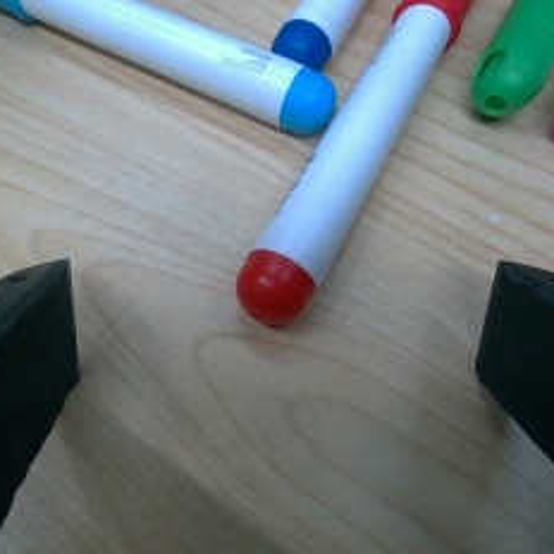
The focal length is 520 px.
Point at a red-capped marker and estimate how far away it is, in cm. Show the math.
Location: (342, 161)
Endpoints: (328, 126), (385, 161)
Size in the image = √((385 − 328)² + (161 − 126)²) = 67 px
True size ≈ 1.5 cm
Distance = focal length × true size ÷ size in the image = 520 × 1.5 ÷ 67 = 11.6 cm
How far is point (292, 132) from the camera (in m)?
0.130
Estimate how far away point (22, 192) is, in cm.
12.3
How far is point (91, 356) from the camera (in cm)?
10.4
